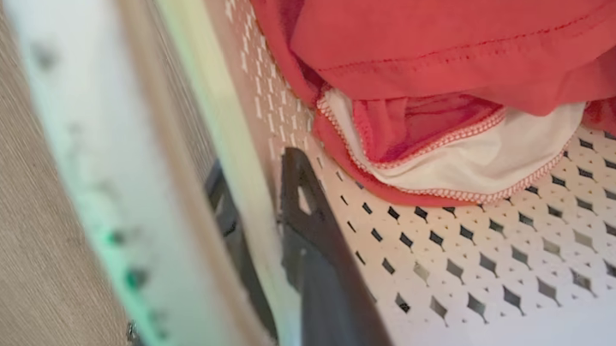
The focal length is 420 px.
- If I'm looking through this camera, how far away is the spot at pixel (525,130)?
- I'd estimate 17 centimeters.
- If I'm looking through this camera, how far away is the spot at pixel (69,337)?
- I'd estimate 51 centimeters.
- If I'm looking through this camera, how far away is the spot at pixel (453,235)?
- I'd estimate 18 centimeters.
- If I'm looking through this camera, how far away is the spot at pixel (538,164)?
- I'd estimate 18 centimeters.
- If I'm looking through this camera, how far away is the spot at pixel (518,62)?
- I'd estimate 14 centimeters.
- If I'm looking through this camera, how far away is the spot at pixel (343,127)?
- I'd estimate 17 centimeters.
